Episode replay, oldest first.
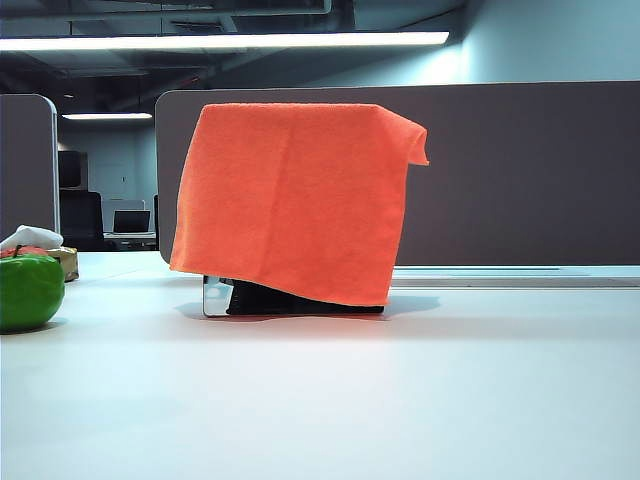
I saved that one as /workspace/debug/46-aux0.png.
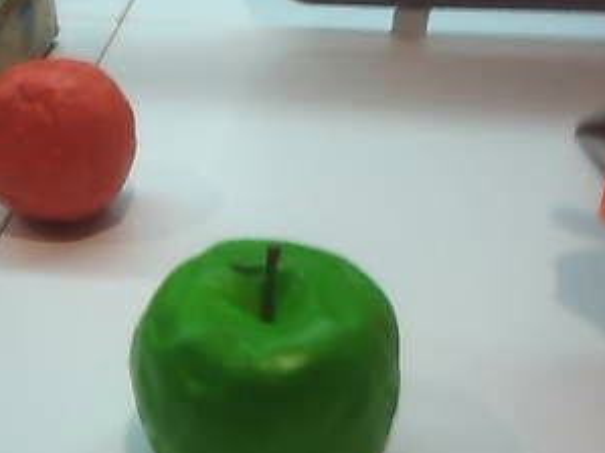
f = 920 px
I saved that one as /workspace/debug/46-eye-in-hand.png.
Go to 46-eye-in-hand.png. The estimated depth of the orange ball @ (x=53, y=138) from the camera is 37.3 cm.
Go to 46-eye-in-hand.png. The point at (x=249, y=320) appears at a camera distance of 25.5 cm.
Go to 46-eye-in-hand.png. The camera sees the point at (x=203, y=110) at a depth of 52.6 cm.
